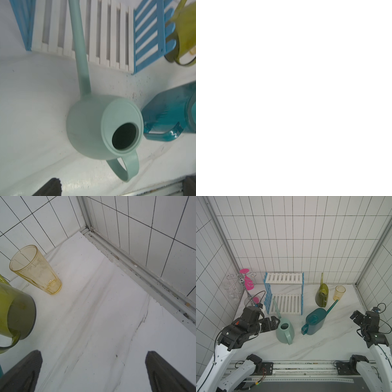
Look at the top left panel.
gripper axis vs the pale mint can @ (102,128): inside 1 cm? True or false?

False.

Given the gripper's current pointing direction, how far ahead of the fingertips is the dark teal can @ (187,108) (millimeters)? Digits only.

183

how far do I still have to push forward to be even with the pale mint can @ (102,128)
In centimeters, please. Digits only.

9.3

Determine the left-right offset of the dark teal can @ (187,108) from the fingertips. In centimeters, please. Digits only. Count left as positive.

-15.1

